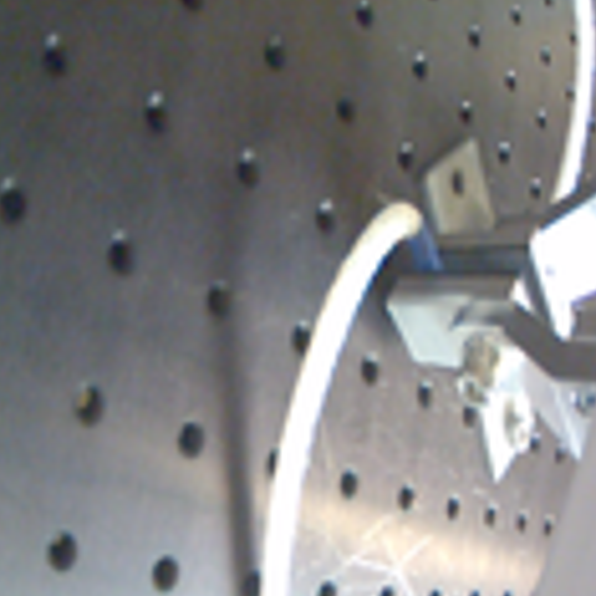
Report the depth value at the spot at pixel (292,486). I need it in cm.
Maybe 11.1 centimeters.
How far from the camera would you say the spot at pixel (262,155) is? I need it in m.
Somewhere near 0.124 meters.
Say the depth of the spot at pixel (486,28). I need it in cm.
That's 17.7 centimeters.
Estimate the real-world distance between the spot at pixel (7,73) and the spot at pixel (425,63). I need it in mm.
roughly 118 millimeters
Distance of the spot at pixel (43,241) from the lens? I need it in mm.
Looks like 96 millimeters.
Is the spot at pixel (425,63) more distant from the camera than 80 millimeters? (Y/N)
Y
